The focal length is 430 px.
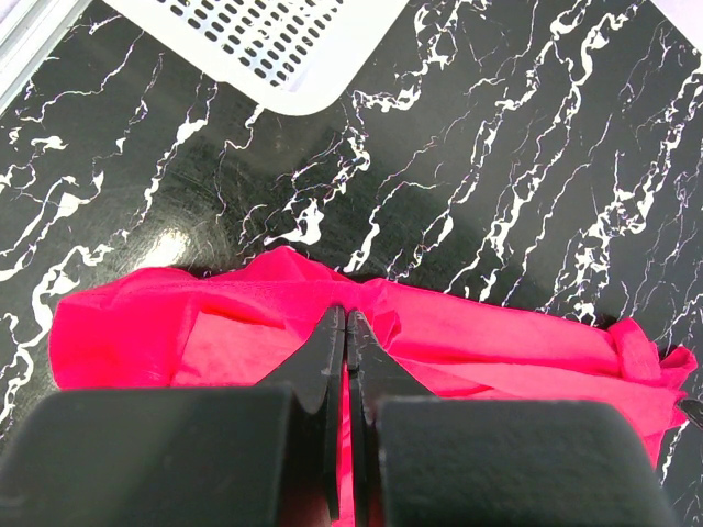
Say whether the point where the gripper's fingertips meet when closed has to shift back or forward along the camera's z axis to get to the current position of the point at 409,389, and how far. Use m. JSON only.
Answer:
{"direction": "back", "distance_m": 0.068}

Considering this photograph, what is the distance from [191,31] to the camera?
0.26 metres

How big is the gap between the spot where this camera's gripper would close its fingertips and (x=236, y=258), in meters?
0.23

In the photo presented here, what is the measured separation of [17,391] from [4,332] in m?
0.05

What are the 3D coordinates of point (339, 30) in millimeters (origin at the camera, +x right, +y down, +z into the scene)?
(-11, -206, 369)

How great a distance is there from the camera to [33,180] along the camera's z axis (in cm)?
32.2

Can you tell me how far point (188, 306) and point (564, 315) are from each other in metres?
0.36

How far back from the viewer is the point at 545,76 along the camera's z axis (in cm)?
42.5

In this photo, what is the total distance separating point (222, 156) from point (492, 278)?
0.27 metres

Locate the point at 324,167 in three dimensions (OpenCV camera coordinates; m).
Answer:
(-0.025, -0.088, 0.375)

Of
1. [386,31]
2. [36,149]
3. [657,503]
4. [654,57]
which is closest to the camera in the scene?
[657,503]

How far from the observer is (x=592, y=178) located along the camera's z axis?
0.44 m

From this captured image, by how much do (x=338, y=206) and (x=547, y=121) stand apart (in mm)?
233

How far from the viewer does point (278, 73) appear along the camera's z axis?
1.167 ft

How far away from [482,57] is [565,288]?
244 millimetres

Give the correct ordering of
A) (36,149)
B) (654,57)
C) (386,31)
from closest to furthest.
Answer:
(36,149)
(386,31)
(654,57)

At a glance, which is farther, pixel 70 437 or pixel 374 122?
pixel 374 122

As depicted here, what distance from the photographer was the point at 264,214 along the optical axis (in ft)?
1.19

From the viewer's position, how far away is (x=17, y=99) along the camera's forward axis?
12.52 inches

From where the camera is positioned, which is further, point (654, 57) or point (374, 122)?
point (654, 57)

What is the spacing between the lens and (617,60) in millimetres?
446

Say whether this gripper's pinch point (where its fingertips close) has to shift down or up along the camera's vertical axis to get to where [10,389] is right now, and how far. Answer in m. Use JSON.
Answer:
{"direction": "down", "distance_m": 0.074}

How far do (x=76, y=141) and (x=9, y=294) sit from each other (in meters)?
0.13

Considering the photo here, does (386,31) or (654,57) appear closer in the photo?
(386,31)

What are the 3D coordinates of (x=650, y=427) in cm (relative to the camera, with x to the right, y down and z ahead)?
(29.8, 16.0, 42.4)

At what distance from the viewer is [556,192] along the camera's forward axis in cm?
43.2

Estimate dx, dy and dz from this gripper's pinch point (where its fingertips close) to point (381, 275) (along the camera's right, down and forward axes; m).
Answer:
(0.028, -0.013, 0.241)
